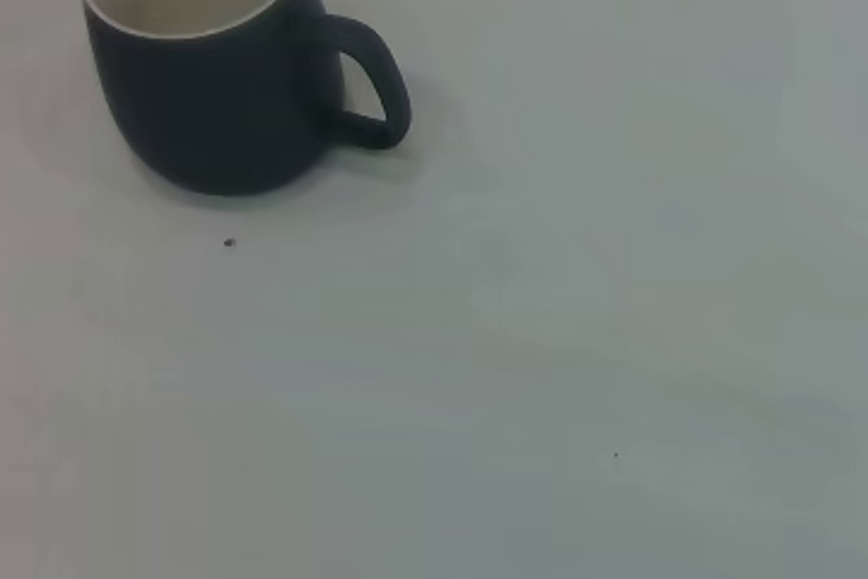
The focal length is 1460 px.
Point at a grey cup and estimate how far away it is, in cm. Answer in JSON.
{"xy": [220, 49], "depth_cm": 53.7}
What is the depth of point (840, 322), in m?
0.573
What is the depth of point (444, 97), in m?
0.639
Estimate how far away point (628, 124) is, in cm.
63.0
